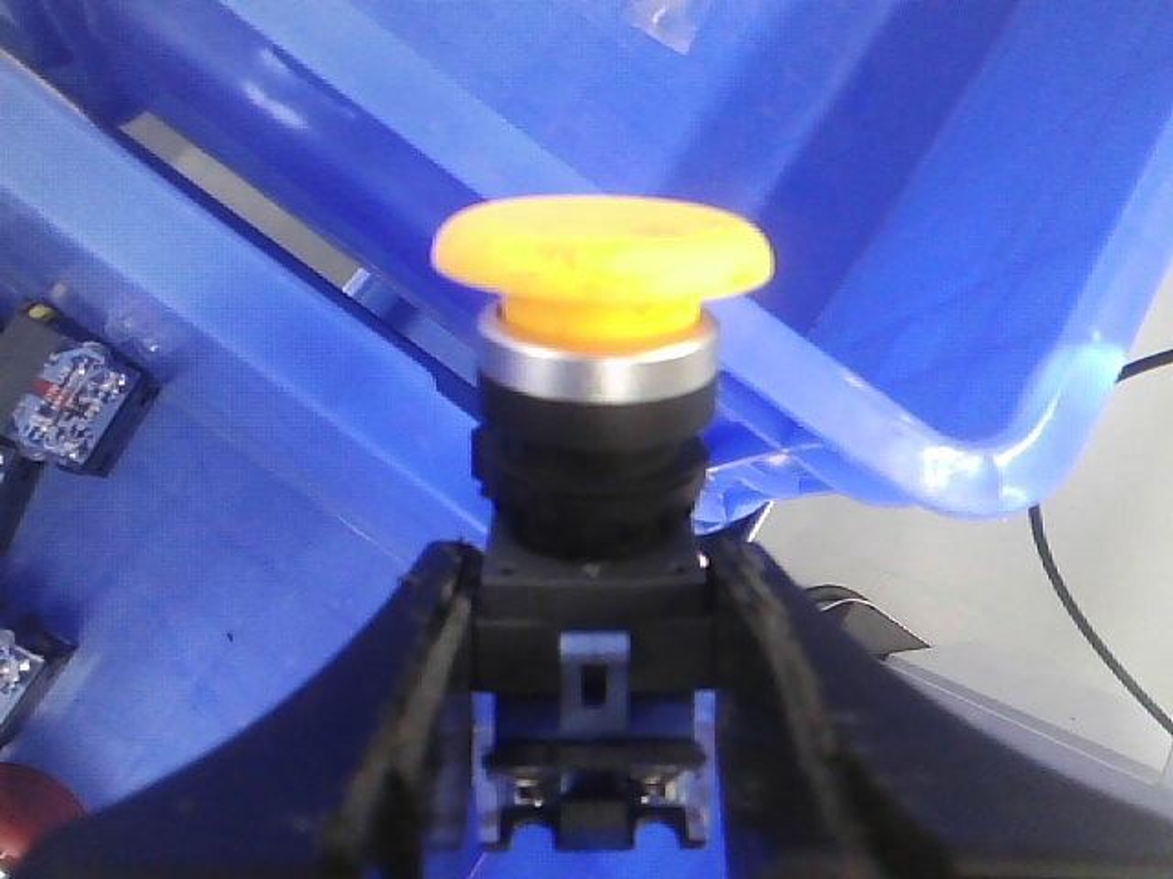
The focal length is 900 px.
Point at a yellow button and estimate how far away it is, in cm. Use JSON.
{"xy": [596, 273], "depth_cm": 9.6}
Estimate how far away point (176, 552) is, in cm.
27.6
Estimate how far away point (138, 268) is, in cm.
14.3
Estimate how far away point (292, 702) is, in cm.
8.0
